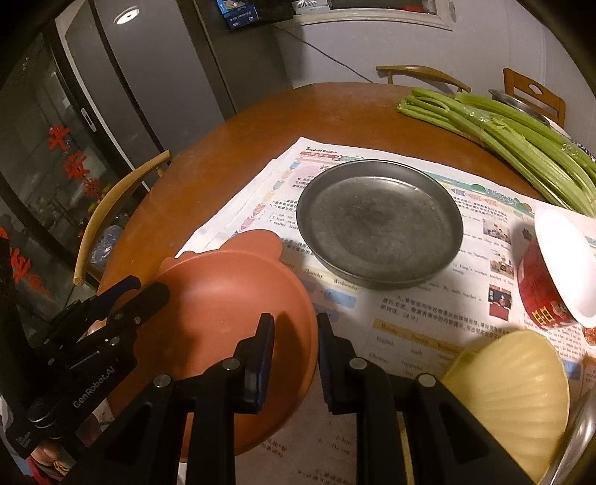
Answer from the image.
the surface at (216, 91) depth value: 61.3cm
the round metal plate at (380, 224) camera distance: 18.5cm
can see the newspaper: yes
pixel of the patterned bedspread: no patterned bedspread visible
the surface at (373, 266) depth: 16.5cm
